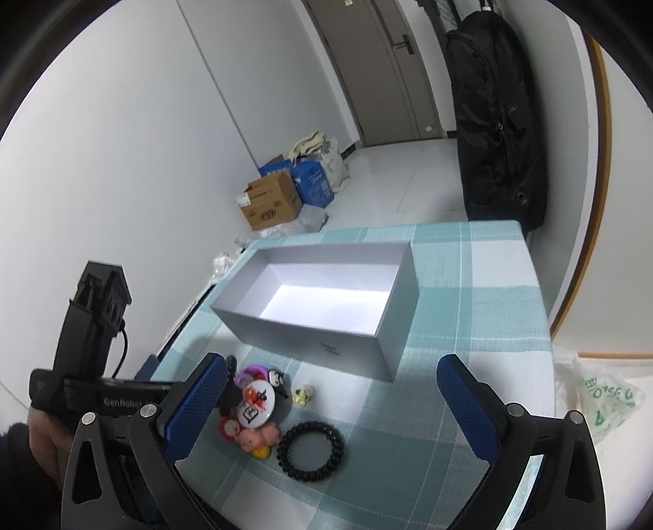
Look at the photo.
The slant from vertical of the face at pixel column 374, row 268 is 3 degrees.
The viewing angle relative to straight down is 56 degrees.
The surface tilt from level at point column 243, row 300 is 87 degrees.
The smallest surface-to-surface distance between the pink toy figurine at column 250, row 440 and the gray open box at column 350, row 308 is 61 millimeters.
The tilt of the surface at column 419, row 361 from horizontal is 0 degrees.
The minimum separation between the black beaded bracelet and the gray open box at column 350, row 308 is 44 millimeters.
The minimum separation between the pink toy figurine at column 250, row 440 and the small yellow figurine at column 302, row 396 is 27 millimeters.
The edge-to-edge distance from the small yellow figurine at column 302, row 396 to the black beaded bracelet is 21 millimeters.
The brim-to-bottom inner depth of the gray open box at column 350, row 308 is 61 millimeters.
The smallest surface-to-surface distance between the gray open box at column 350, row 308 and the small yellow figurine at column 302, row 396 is 19 millimeters.
